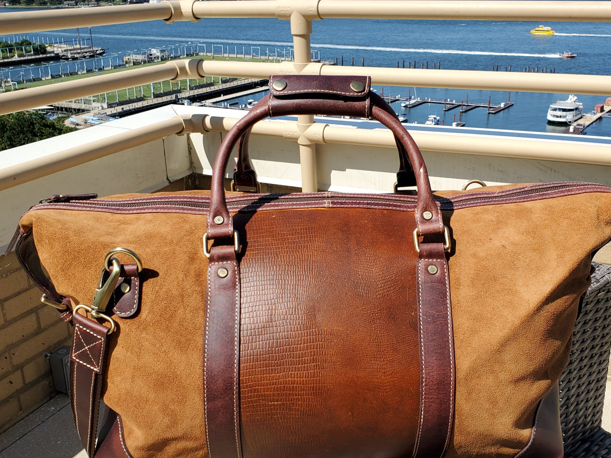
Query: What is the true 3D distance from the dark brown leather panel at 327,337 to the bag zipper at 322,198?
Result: roughly 14cm
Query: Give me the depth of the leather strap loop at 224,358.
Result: About 66cm.
